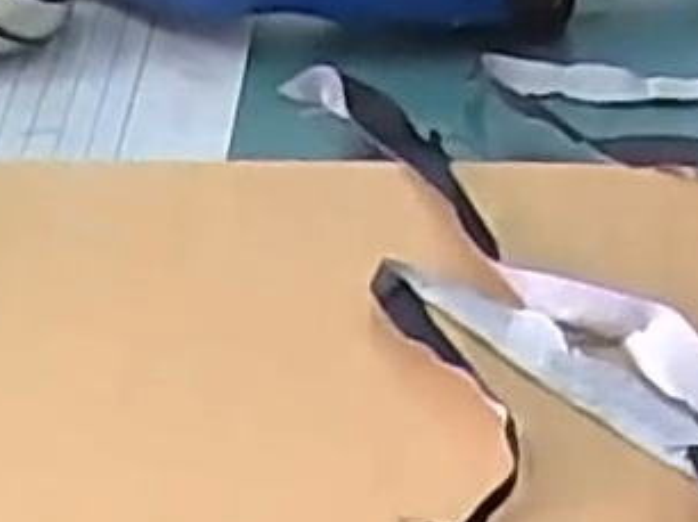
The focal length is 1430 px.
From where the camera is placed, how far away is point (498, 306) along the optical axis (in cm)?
38.9

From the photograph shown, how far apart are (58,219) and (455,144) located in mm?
134

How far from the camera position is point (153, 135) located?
0.49 metres

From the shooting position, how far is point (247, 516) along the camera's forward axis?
1.143ft

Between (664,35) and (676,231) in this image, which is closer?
(676,231)

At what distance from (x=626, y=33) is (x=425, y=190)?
0.442ft

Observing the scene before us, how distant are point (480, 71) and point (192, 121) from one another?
3.87 inches

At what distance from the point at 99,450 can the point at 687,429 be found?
0.491 ft

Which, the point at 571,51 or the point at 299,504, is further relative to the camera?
the point at 571,51

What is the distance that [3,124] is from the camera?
0.48 metres

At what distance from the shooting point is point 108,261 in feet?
1.32

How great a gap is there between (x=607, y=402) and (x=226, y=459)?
0.10 meters

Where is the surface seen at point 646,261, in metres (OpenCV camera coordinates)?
(0.085, 0.000, 0.408)

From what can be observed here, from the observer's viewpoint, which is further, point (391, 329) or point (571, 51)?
point (571, 51)

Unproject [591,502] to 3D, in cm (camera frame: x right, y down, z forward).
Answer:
(6.0, 6.0, 34.9)

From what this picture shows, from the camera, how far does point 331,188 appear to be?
427 millimetres

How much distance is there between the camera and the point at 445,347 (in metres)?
0.38

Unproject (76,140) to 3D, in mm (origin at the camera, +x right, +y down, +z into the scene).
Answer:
(-91, -40, 482)

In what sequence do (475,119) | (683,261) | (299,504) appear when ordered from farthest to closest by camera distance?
(475,119)
(683,261)
(299,504)

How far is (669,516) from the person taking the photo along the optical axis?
1.128ft

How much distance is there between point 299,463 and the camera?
36.1 centimetres

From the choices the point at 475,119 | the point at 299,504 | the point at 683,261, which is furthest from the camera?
the point at 475,119
